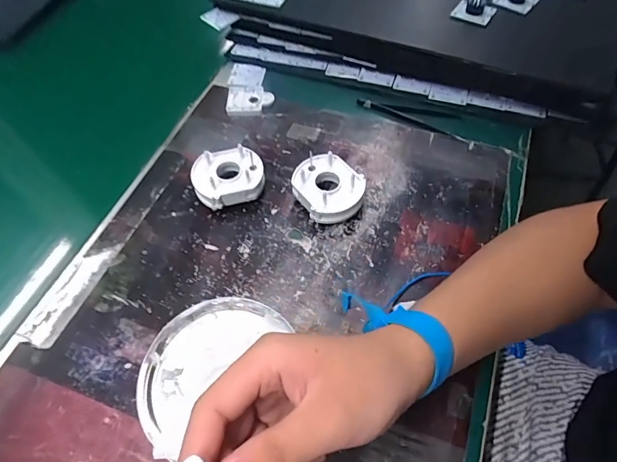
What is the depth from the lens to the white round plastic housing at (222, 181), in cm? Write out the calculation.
Edges: (191, 184), (263, 166)
Actual size across the line of sight ≈ 7.5 cm
Apparent size = √((263 − 191)² + (184 − 166)²) = 74 px
Focal length ≈ 410 px
Distance from the camera = focal length × actual size / apparent size = 410 × 7.5 / 74 = 41.6 cm
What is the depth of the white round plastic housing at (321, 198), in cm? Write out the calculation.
Edges: (291, 186), (366, 186)
Actual size across the line of sight ≈ 7.4 cm
Apparent size = 366 − 291 = 75 px
Distance from the camera = focal length × actual size / apparent size = 410 × 7.4 / 75 = 40.5 cm
